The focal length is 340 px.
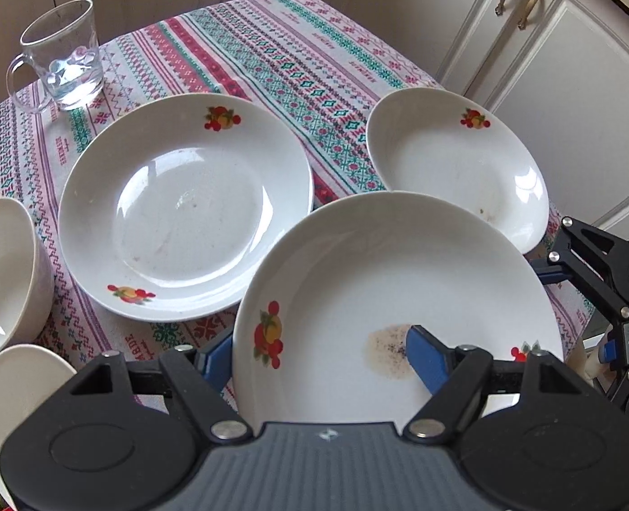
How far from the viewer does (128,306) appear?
6.73 inches

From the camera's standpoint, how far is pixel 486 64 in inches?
26.11

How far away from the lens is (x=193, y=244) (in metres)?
0.223

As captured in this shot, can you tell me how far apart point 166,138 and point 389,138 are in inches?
7.34

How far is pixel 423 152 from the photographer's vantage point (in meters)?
0.289

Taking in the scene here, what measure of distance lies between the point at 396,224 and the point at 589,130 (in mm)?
733

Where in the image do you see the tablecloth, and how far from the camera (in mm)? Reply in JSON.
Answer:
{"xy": [287, 52], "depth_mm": 327}

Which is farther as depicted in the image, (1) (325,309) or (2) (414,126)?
(2) (414,126)

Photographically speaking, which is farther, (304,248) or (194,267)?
(194,267)

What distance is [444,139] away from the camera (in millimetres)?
298

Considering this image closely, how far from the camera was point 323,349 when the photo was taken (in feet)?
0.509

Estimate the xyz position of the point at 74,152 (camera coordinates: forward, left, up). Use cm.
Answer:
(23.7, 21.7, 9.1)

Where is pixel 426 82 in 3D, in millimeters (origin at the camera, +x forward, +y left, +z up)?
(340, -129, 202)

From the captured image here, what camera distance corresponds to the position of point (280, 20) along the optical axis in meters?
0.354

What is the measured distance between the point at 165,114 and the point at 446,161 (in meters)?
0.249

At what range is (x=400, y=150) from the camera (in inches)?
11.06

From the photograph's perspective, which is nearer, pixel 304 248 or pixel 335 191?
pixel 304 248

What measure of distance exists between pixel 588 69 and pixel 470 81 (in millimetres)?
330
